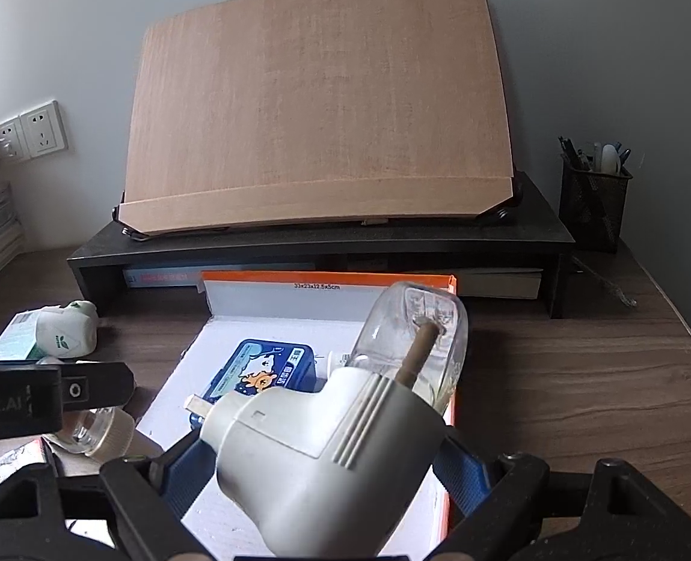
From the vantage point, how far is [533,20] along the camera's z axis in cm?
42.8

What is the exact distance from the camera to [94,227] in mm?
646

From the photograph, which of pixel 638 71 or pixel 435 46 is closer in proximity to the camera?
pixel 435 46

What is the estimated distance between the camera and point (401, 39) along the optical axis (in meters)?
0.40

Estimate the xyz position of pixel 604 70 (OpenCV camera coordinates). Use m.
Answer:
(0.315, -0.264, 0.440)

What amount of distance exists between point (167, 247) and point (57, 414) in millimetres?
314

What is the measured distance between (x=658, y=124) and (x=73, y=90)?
2.643 feet

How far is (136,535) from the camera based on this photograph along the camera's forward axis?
0.06 m

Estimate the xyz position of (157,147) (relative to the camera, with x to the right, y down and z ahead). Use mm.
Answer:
(-196, -145, 433)

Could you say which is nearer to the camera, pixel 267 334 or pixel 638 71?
pixel 267 334

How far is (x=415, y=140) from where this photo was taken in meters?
0.39

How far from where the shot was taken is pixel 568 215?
0.48 meters

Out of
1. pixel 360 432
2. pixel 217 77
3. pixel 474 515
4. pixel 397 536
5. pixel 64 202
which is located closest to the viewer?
pixel 474 515

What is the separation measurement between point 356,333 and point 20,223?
680 millimetres

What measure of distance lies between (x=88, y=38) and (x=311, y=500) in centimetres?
66.3

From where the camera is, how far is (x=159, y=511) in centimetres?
6.5

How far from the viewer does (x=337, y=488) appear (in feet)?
0.31

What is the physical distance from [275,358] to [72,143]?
0.53 meters

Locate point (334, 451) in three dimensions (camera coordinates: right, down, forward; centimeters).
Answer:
(-0.2, 3.9, 9.8)

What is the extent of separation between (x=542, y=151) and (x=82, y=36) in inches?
25.07

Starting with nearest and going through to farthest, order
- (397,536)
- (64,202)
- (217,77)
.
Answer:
1. (397,536)
2. (217,77)
3. (64,202)

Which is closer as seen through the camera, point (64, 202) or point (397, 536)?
point (397, 536)

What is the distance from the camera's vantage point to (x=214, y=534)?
0.22m
